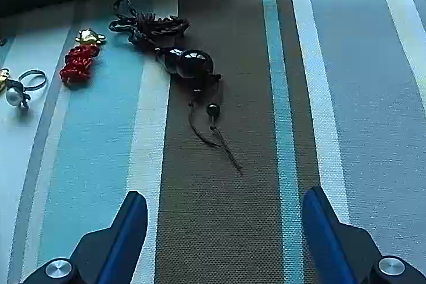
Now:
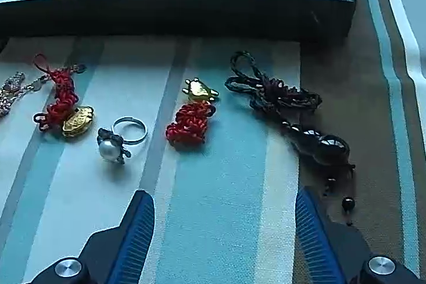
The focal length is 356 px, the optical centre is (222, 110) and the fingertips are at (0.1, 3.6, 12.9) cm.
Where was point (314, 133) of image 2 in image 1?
[177, 51]
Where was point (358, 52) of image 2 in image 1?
out of view
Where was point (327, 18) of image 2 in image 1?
out of view
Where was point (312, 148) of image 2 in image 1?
[176, 64]
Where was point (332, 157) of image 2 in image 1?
[194, 68]
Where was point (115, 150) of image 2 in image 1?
[18, 96]
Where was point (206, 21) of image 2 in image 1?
out of view
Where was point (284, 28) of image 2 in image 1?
out of view
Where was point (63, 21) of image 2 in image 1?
out of view
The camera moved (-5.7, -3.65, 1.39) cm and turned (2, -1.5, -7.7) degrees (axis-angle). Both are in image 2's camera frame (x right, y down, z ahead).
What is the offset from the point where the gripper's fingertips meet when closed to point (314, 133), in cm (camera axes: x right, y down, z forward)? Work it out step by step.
Same point in image 1: (177, 51)
Lens distortion: small
Corrected for the turn = (177, 51) rotated by (-2, 1.5, 7.7) degrees = (194, 59)
Shift in x = 194 − 314 = -120 px
Pixels from centre = 194 − 222 = -28 px
Depth = (focal length × move right − pixels from centre × move ahead) / shift = (356 × (-5.7) − (-28) × 1.39) / (-120) = (-2029.2 − (-38.92)) / (-120) = -1990.28 / (-120) = 16.6 cm
Right of the camera = (x − centre x) × depth / focal length = (314 − 222) × 16.6 / 356 = 4.3 cm
Down from the camera = (y − centre y) × depth / focal length = (133 − 110) × 16.6 / 356 = 1.1 cm
Offset = (right, down, depth) − fingertips = (4.3, 1.1, 16.6) − (0.1, 3.6, 12.9) = (4.2, -2.5, 3.7) cm
Would the fingertips close on that exact spot? no
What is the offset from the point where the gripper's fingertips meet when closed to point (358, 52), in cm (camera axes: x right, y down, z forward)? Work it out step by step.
Same point in image 1: out of view, so can't triangulate
Depth ≈ 20.3 cm
Right of the camera ≈ 8.3 cm
Down from the camera ≈ -3.5 cm
Offset = (right, down, depth) − fingertips = (8.3, -3.5, 20.3) − (0.1, 3.6, 12.9) = (8.2, -7.1, 7.4) cm
Would the fingertips close on that exact spot? no
